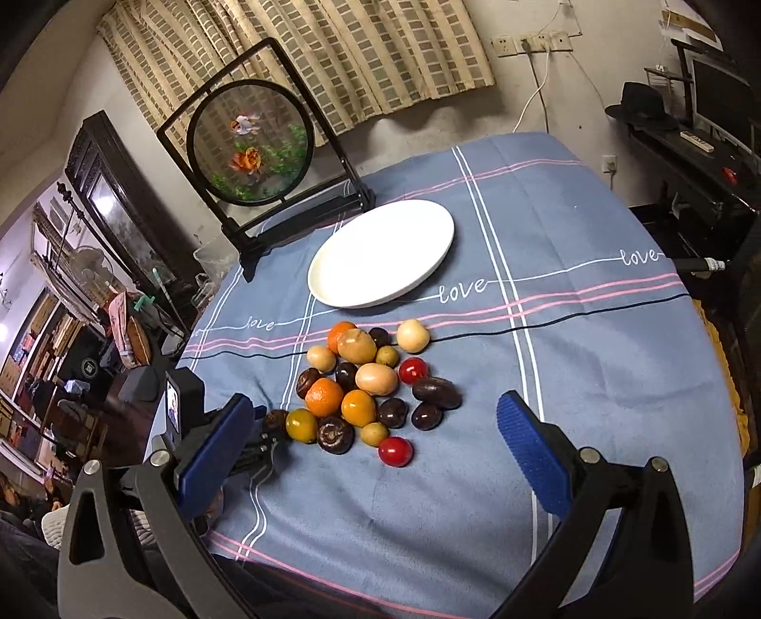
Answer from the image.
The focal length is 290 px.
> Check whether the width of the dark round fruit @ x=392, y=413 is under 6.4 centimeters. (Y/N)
Y
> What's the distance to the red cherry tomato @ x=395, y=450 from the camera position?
It's 251 millimeters away.
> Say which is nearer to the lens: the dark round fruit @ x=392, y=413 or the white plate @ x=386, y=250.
The dark round fruit is nearer the lens.
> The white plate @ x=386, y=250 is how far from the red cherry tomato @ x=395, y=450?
Close to 338 millimeters.
